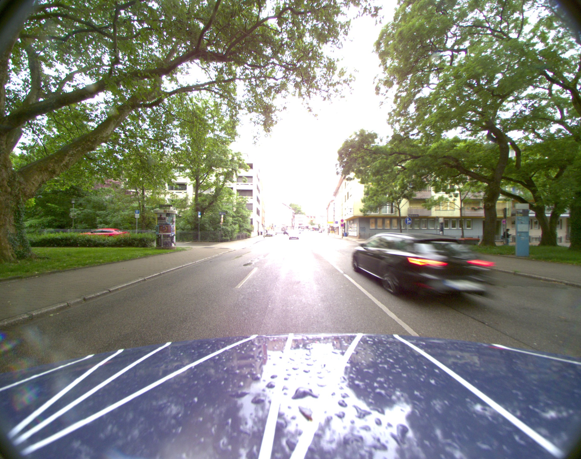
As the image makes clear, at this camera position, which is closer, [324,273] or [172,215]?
[324,273]

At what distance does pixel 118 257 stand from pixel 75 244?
10023mm

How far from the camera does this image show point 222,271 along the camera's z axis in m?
8.42

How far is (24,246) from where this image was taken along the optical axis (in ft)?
24.3

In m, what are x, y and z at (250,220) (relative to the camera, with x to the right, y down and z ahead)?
(-8.23, -2.26, 40.48)

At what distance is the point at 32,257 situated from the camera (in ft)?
24.9

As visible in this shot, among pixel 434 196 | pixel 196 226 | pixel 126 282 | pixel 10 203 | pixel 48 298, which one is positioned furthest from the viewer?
pixel 434 196

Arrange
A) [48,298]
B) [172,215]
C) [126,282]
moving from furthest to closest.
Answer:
[172,215], [126,282], [48,298]

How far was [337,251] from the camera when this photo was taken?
15194 mm

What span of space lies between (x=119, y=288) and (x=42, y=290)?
173 cm

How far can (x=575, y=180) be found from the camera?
34.2 ft

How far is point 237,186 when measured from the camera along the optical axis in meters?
45.8

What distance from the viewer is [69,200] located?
24.5m

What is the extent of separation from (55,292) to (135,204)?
103ft

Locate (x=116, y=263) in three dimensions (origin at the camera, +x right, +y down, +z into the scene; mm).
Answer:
(-7869, 1396, 9163)

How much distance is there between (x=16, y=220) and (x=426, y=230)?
1688 inches

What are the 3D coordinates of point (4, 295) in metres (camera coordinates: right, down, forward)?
(-7.10, 1.56, 5.04)

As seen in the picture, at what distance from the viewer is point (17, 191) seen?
719 cm

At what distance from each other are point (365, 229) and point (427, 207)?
35.6 ft

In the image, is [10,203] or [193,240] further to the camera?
[193,240]

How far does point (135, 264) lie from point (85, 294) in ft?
15.1

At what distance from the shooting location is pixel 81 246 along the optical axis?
16368 mm

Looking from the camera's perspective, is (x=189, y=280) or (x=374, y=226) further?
(x=374, y=226)
